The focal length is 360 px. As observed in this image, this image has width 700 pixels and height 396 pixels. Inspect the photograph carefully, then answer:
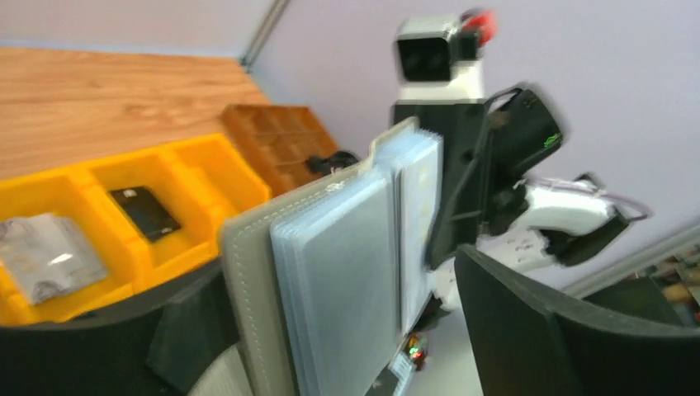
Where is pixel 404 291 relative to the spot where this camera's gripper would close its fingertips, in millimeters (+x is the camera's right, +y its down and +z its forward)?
(24, 25, 25)

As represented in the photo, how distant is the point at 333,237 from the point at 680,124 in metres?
0.836

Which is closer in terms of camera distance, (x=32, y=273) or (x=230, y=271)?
(x=230, y=271)

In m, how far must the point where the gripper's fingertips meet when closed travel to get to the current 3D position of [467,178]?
0.111

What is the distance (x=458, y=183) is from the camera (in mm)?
220

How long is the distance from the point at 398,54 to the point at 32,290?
45.2cm

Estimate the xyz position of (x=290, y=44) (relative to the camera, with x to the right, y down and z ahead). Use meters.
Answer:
(-0.177, -0.426, 0.965)

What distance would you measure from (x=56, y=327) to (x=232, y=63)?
1.015 m

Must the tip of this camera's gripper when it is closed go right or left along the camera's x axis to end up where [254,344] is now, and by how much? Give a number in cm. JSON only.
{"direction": "left", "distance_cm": 2.8}

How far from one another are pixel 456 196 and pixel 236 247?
0.522 feet

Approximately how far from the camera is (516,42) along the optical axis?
0.736 metres

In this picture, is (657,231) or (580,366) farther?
(657,231)

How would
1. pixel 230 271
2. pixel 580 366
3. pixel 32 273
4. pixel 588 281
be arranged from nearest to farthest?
pixel 580 366 → pixel 230 271 → pixel 32 273 → pixel 588 281

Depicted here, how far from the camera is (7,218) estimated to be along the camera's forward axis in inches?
16.16

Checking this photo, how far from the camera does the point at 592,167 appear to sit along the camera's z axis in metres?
0.741

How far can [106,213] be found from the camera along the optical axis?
42.4 centimetres

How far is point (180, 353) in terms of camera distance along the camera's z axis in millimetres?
84

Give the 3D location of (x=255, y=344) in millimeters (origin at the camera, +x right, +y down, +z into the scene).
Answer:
(-28, 40, 100)

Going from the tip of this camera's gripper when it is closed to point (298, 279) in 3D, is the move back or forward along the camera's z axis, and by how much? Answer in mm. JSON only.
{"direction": "back", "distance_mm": 48}

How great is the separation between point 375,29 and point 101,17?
56.0cm

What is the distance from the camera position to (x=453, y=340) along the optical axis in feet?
2.728

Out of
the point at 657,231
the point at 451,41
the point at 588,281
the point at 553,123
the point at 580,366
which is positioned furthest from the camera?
the point at 588,281

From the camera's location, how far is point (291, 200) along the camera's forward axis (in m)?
0.105

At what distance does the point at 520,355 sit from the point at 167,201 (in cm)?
57.2

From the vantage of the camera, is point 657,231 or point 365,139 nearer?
point 657,231

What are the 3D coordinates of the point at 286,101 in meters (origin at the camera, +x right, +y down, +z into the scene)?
(-0.200, -0.288, 1.027)

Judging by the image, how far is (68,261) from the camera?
0.421 m
